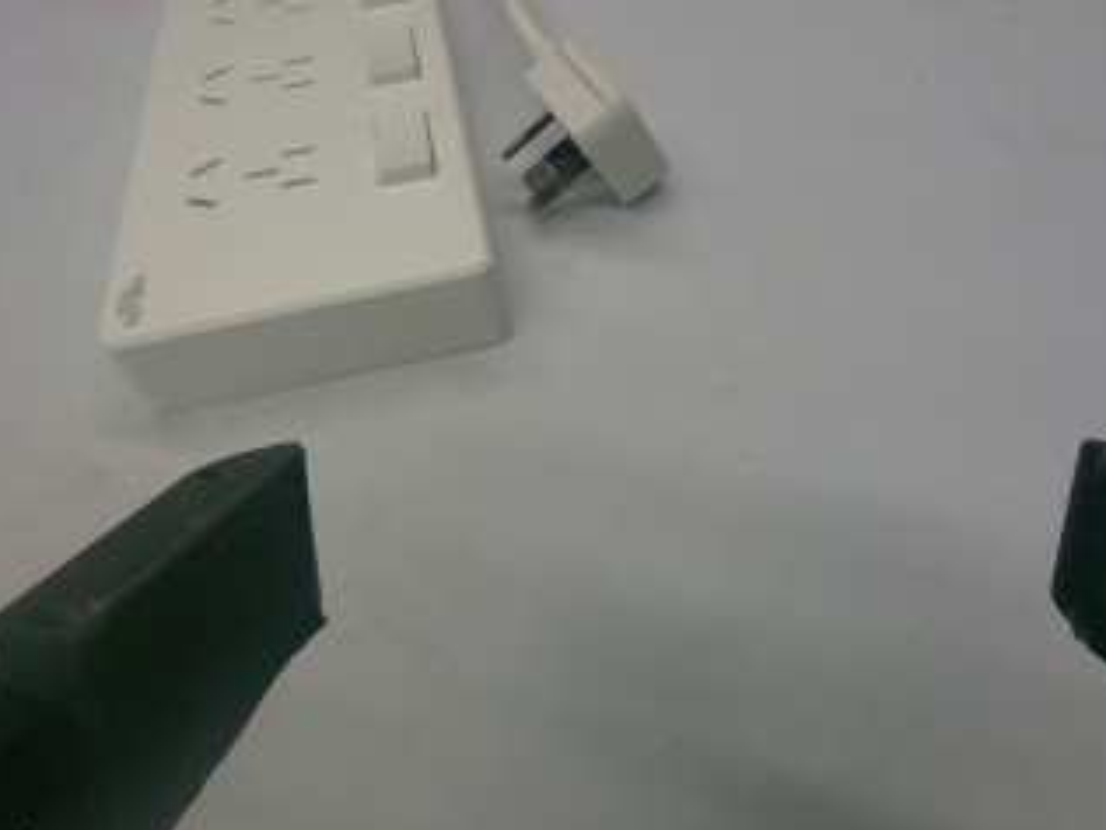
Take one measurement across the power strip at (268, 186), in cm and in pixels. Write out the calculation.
True span ≈ 8.5 cm
Opposite edges: (122, 217), (468, 144)
Span in pixels = √((468 − 122)² + (217 − 144)²) = 354 px
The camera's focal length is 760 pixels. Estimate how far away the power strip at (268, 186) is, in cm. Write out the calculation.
Distance from the camera = focal length × true span ÷ span in pixels = 760 × 8.5 ÷ 354 = 18.2 cm
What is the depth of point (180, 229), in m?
0.179
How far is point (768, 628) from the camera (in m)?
0.142
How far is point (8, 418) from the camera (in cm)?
18.0
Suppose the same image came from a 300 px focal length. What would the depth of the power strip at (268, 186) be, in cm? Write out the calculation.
Distance from the camera = focal length × true span ÷ span in pixels = 300 × 8.5 ÷ 354 = 7.2 cm
